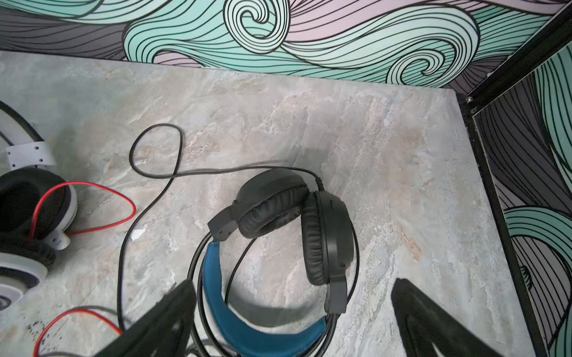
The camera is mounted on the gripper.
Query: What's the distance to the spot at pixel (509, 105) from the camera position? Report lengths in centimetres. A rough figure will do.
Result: 39 centimetres
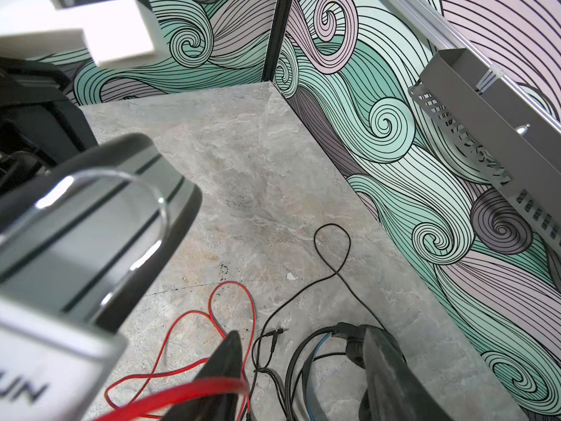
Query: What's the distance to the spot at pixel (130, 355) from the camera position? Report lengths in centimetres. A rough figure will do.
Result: 39 centimetres
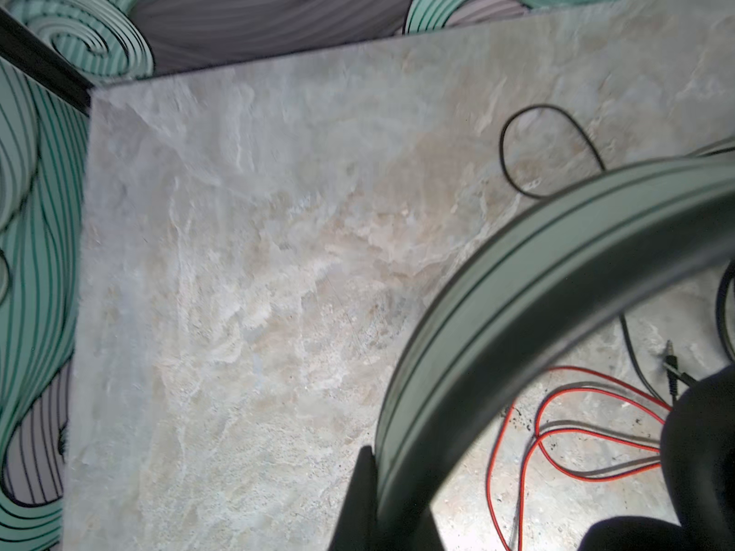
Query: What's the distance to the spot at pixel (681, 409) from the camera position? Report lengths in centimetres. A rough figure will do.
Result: 8 centimetres
